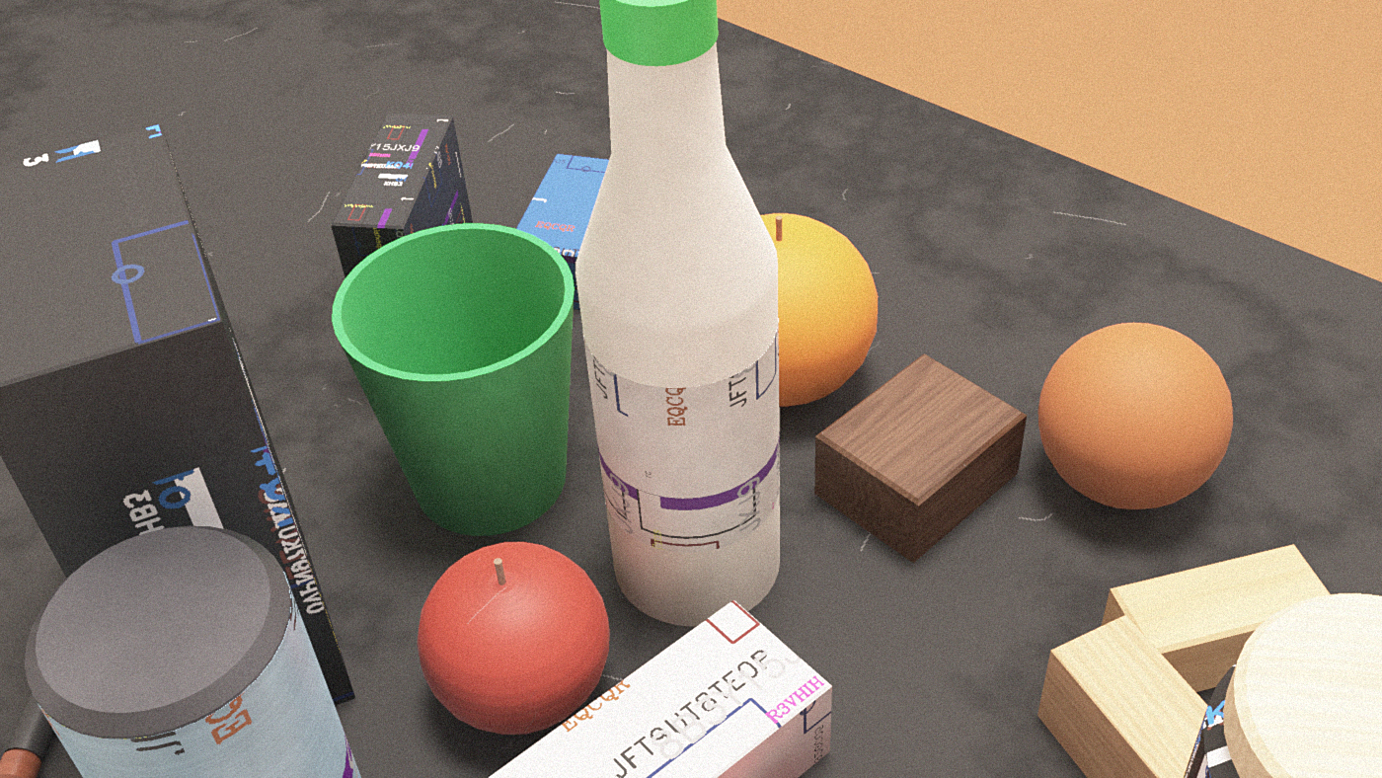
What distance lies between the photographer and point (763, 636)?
18.24 inches

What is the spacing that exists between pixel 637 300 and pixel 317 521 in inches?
7.97

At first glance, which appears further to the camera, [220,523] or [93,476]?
[220,523]

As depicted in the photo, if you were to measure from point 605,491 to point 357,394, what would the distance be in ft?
0.52

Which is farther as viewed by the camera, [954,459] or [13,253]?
[954,459]

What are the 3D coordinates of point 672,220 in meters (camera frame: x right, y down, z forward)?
(-0.005, -0.046, 0.405)

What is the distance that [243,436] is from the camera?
40.8cm

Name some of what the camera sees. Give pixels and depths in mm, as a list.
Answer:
- bottle (680, 328): 418 mm
- box (132, 371): 380 mm

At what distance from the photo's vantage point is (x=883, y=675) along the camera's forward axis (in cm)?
49.5

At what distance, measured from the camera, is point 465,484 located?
1.712ft

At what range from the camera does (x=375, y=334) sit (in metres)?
0.53

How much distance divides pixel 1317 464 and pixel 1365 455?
1.9 cm

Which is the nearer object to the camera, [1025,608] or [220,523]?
[220,523]

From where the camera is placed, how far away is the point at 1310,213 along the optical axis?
1.79 meters

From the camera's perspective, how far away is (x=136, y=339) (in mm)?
376

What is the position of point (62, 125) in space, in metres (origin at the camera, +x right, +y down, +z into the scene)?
(-0.323, -0.135, 0.761)

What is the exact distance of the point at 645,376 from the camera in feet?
1.42

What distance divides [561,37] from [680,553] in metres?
0.40
